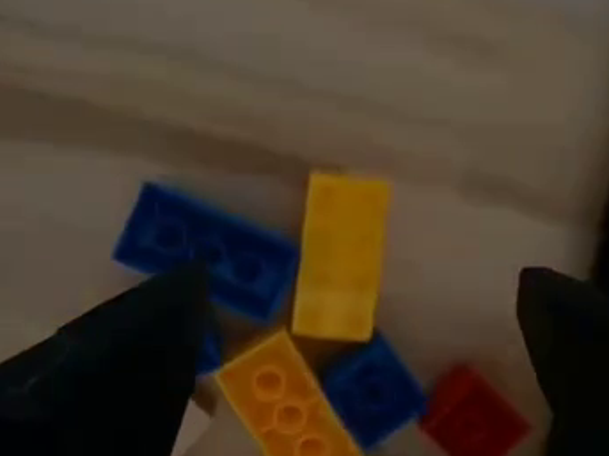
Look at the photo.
Out of the small red brick at (x=473, y=421) and the yellow brick at (x=267, y=382), the one positioned farther from the gripper's fingertips is the small red brick.
Vertical direction of the small blue studded brick at (x=176, y=231) from the yellow brick at (x=267, y=382) in the frame: up
To line up with the gripper, the small blue studded brick at (x=176, y=231) should be shifted sideways, as seen in the image, to the right.
